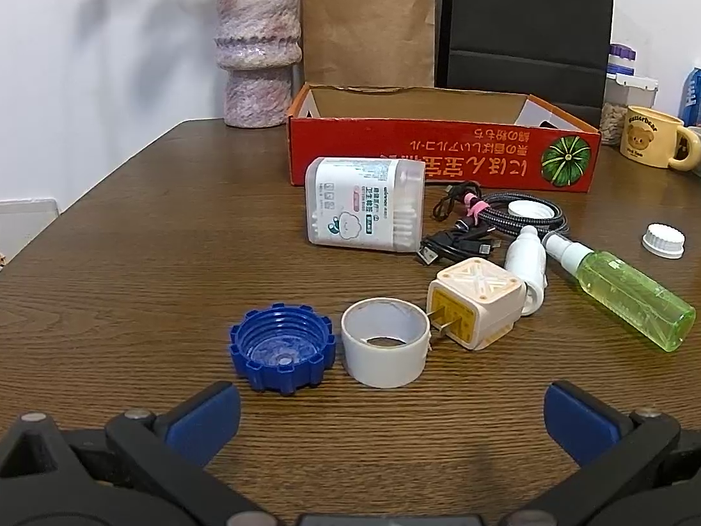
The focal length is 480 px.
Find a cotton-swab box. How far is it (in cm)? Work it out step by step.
Pixel: (363, 203)
Opposite edges: (305, 199), (423, 207)
Size in the image = √((423 - 305)² + (207 - 199)²) = 118 px
Physical size ≈ 8.4 cm
Depth = focal length · physical size / size in the image = 480 · 8.4 / 118 = 34.2 cm
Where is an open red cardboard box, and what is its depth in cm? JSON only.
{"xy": [441, 153], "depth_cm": 46.5}
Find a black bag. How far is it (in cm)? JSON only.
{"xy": [529, 10], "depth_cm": 61.3}
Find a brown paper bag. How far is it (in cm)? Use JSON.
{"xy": [369, 22], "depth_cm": 65.9}
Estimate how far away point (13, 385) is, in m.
0.202
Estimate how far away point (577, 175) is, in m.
0.493
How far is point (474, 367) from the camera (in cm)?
25.0
